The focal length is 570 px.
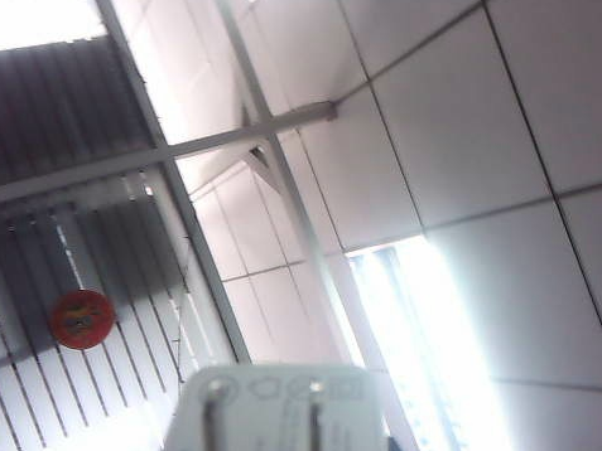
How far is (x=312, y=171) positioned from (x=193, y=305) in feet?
3.089

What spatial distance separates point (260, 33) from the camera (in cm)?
266.0

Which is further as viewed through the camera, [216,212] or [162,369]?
[216,212]

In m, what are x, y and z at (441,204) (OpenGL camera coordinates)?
(0.500, 0.074, -2.014)

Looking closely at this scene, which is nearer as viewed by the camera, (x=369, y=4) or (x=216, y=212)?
(x=369, y=4)

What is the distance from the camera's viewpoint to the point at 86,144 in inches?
77.08

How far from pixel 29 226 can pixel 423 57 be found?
53.23 inches

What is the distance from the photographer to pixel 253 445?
0.309ft

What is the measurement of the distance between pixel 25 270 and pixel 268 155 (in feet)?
3.104

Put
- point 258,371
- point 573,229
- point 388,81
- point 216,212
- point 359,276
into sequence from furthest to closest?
point 216,212
point 359,276
point 388,81
point 573,229
point 258,371

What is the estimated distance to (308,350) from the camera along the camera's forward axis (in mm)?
3131

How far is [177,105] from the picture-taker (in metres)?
3.556

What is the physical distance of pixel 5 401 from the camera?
169.4cm

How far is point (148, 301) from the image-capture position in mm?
1965

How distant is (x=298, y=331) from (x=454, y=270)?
132.0 centimetres

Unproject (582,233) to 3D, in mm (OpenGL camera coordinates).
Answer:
(789, -23, -1564)

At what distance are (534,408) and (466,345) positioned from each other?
32.3 centimetres

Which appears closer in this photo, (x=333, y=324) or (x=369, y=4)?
(x=369, y=4)

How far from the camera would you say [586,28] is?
4.465ft

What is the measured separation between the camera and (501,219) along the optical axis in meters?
1.797

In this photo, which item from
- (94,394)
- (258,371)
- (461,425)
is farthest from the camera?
(461,425)

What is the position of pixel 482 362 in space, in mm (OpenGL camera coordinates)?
(675, -509, -2099)

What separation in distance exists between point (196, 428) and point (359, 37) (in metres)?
2.135
